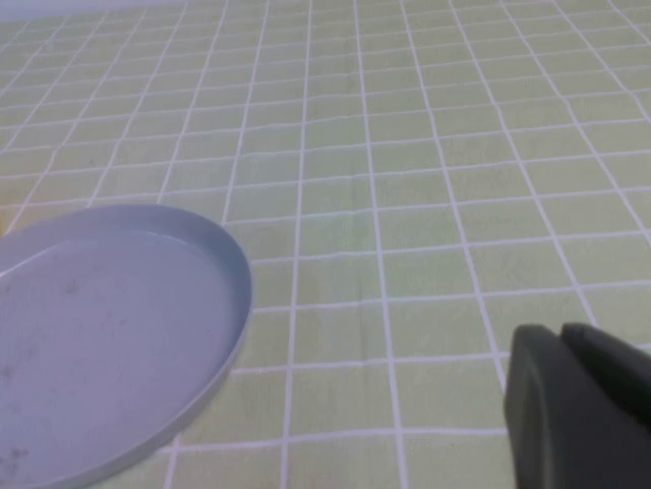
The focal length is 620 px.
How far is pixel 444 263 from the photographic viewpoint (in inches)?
14.13

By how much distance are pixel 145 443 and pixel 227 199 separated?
0.662 feet

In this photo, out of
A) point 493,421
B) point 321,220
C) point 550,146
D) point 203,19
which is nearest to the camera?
point 493,421

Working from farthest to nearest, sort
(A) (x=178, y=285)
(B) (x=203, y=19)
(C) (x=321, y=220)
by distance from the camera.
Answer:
(B) (x=203, y=19) > (C) (x=321, y=220) > (A) (x=178, y=285)

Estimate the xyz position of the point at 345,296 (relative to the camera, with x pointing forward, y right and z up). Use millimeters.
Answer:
(344, 12, -22)

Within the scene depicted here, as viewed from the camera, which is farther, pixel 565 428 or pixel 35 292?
pixel 35 292

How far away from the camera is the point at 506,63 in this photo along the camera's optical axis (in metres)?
0.55

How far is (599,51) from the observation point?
550mm

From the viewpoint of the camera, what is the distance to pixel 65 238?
396 mm

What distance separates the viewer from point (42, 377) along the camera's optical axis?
31.6 centimetres

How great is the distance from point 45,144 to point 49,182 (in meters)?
0.07

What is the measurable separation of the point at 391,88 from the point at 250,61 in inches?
6.03

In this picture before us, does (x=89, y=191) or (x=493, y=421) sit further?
(x=89, y=191)

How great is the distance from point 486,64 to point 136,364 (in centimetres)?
40.4

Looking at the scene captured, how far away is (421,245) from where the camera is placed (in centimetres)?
37.3

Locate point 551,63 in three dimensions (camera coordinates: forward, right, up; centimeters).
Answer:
(54.1, 19.9, 16.9)

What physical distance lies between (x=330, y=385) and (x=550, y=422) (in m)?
0.22

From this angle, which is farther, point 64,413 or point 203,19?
point 203,19

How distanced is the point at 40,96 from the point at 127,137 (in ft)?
0.47

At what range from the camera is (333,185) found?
1.413 ft

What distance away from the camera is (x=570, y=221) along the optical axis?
378 millimetres

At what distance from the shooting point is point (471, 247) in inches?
14.48

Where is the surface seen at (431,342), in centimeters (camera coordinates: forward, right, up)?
(31.5, 5.5, -4.3)
